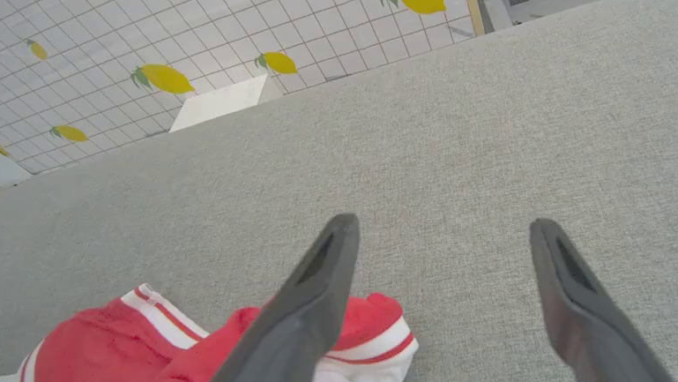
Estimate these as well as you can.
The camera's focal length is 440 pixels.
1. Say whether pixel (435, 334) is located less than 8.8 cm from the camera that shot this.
No
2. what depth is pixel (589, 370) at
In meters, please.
0.066 m
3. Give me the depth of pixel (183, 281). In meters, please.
0.320 m
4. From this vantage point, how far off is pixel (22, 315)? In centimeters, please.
38.2 cm
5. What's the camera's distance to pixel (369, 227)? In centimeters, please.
27.6 cm
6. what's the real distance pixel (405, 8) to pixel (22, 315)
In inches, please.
29.2 in
